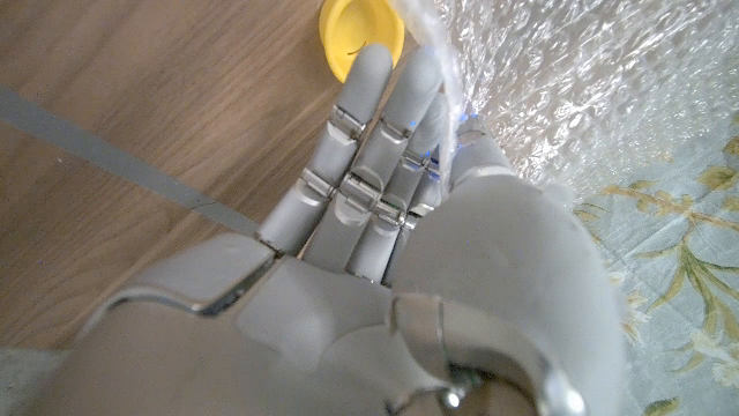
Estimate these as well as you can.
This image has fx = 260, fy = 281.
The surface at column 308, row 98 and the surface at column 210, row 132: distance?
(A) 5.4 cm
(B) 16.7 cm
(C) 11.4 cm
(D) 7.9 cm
(D) 7.9 cm
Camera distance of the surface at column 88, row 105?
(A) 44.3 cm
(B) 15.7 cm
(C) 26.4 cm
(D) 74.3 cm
(B) 15.7 cm
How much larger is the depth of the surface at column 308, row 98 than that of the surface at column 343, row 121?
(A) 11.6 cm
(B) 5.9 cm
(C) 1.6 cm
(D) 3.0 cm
(A) 11.6 cm
